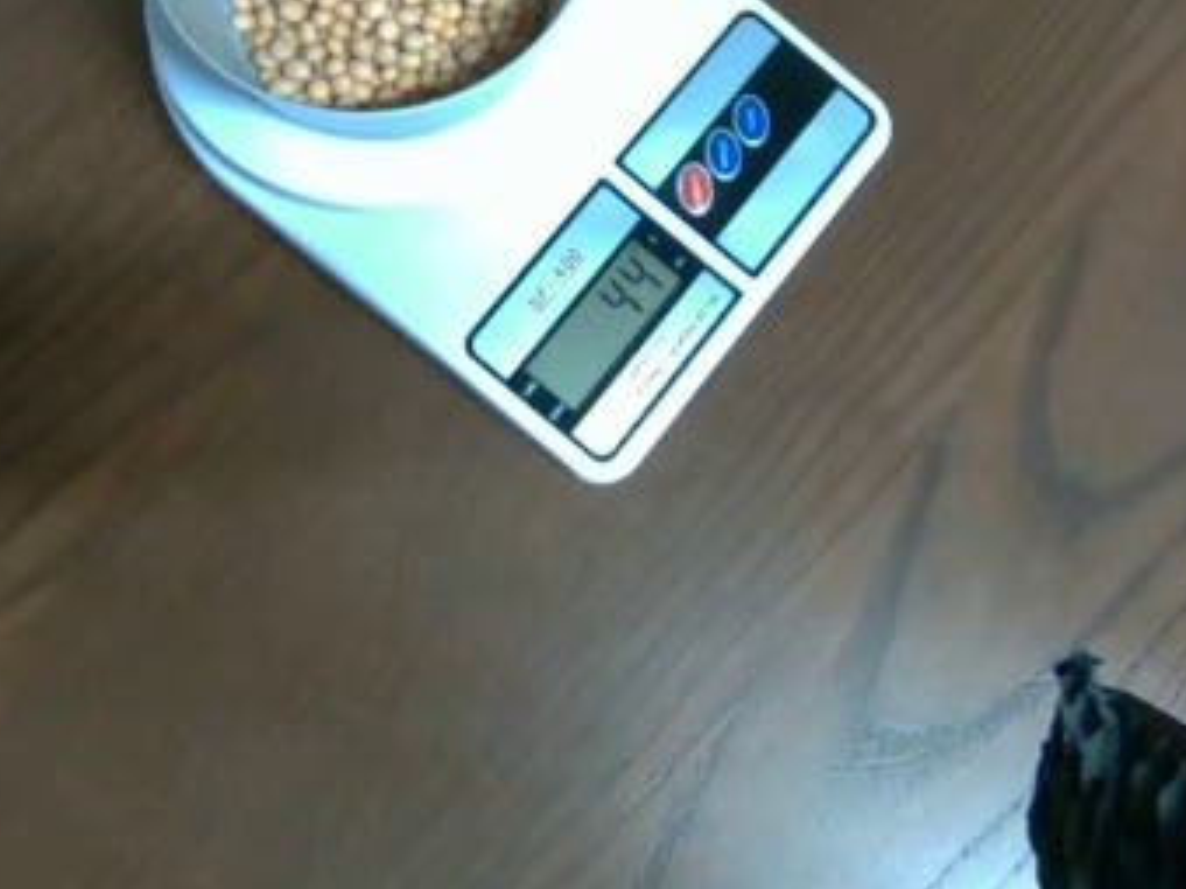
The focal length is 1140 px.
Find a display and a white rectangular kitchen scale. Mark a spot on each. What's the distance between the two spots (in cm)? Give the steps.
Display: at (624, 299), depth: about 34.2 cm
White rectangular kitchen scale: at (568, 236), depth: about 34.1 cm
Offset in the image plane: about 2.5 cm
Depth offset = 34.2 - 34.1 = 0.1 cm
Distance = sqrt(offset in the image plane^2 + depth offset^2) = sqrt(2.5^2 + 0.1^2) = 2.5 cm
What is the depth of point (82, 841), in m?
0.32
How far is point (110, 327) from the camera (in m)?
0.36
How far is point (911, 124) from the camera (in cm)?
37.4
